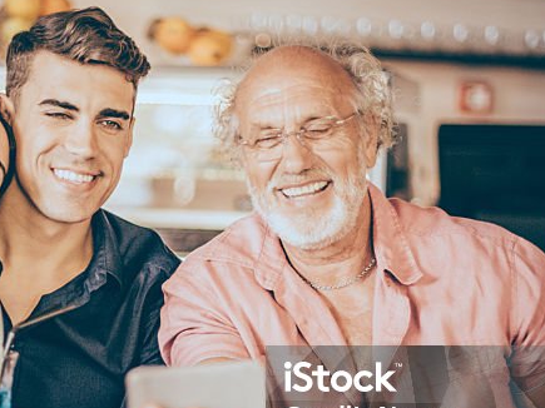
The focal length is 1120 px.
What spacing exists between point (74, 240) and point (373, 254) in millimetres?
571

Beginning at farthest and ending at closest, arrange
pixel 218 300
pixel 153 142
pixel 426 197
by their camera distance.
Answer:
pixel 426 197 → pixel 153 142 → pixel 218 300

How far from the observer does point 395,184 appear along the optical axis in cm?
409

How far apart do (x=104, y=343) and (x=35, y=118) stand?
0.45m

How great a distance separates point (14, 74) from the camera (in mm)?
2187

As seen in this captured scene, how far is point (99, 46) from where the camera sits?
2.11 metres

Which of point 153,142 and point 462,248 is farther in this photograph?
point 153,142

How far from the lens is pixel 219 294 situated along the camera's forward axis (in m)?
2.00

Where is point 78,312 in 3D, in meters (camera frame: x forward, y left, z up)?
(2.03, 0.35, -0.20)

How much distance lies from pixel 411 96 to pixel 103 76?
106 inches

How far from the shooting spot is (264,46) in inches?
94.2

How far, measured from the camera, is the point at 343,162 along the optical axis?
2.15 meters

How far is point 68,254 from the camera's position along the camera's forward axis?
2.12m

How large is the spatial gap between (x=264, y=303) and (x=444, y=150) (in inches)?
51.1

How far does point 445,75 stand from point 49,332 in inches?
146

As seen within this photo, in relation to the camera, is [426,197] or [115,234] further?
[426,197]

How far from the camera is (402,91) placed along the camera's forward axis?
407 centimetres

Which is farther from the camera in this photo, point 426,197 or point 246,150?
point 426,197

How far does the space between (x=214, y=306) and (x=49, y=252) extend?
361 millimetres

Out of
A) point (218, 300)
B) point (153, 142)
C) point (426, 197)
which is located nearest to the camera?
point (218, 300)

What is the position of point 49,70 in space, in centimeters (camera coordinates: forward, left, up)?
(212, 42, 25)

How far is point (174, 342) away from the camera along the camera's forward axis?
197 cm

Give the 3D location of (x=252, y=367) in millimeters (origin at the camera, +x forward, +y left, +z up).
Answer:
(1177, 21, -171)
